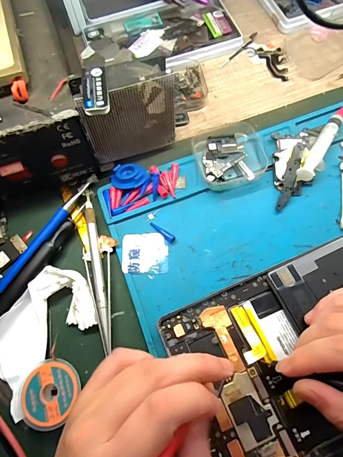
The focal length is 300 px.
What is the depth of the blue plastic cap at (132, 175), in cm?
28.8
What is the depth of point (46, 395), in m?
0.22
